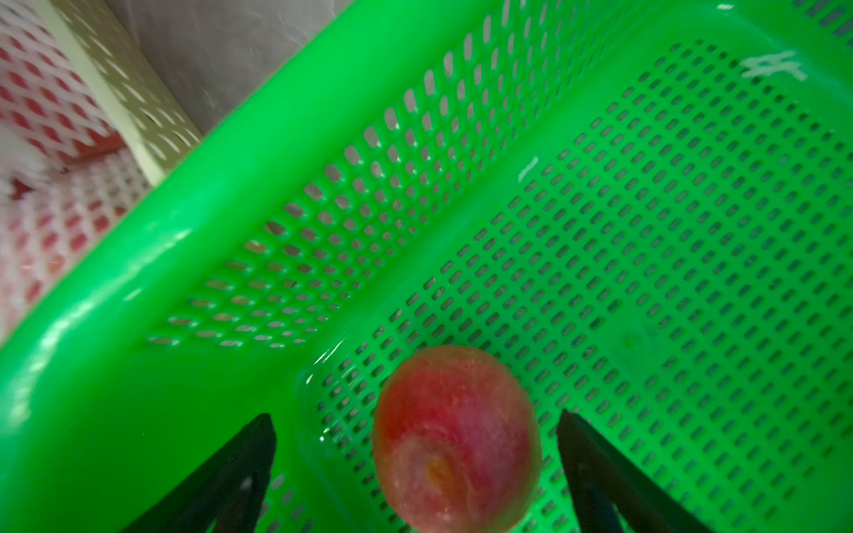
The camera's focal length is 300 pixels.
distance from fingertips to the apple? Give it in centimetres. Write numbers in words.
One centimetre.
The green basket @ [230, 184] sits on which side of the fingers, left or right?
Left.
In this camera frame, is the green basket above or below where the gripper is pointing, i.e. should it move up or down?
Up.
the depth at the green basket? Give it in centimetres. Write numbers in words.
Eight centimetres.
